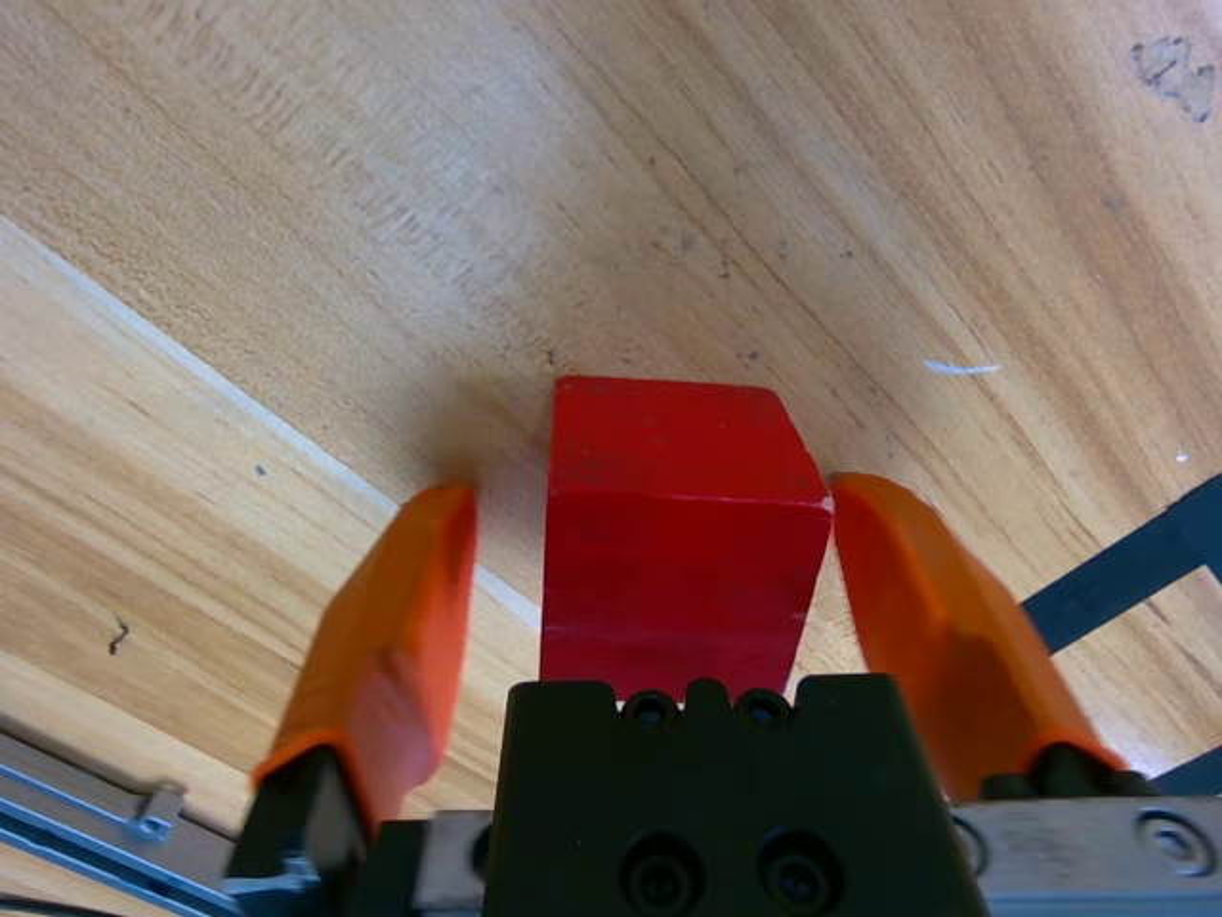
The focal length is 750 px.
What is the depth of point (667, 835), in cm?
6.5
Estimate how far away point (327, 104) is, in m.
0.113
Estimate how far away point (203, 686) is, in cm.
17.2
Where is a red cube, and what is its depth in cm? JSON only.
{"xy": [678, 526], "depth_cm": 10.4}
